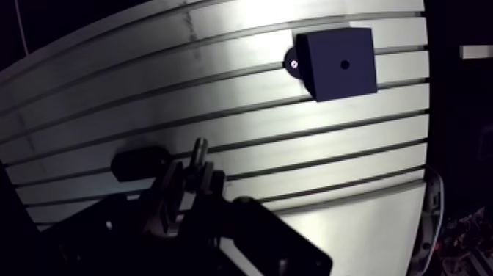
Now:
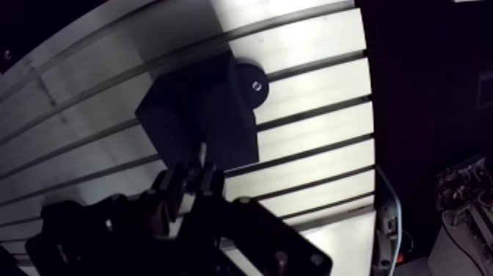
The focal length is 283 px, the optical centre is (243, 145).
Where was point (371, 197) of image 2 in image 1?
[422, 170]
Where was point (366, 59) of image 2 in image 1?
[426, 52]
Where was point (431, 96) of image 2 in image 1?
[438, 146]
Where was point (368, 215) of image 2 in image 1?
[419, 187]
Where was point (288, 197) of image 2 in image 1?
[365, 160]
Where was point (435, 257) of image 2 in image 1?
out of view
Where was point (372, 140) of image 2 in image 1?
[427, 115]
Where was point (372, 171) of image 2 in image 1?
[425, 144]
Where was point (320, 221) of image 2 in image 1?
[383, 190]
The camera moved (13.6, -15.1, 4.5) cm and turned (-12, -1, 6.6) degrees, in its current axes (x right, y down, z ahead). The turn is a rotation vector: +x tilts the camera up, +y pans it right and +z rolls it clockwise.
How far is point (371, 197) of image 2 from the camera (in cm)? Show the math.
In image 1: (422, 170)
Lens distortion: too large to triangulate
Depth: about 35.8 cm
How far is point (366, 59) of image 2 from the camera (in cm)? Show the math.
In image 1: (426, 52)
Lens distortion: too large to triangulate
Depth: about 24.5 cm
